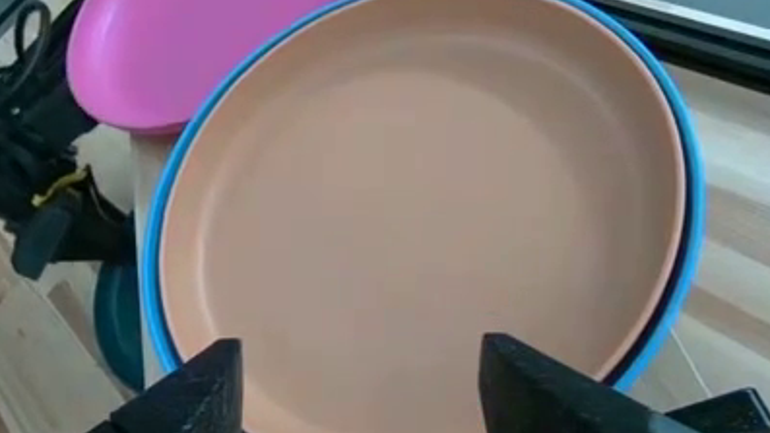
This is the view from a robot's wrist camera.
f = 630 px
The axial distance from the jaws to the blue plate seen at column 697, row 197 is 78 millimetres.
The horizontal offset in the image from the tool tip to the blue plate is 102 millimetres right.
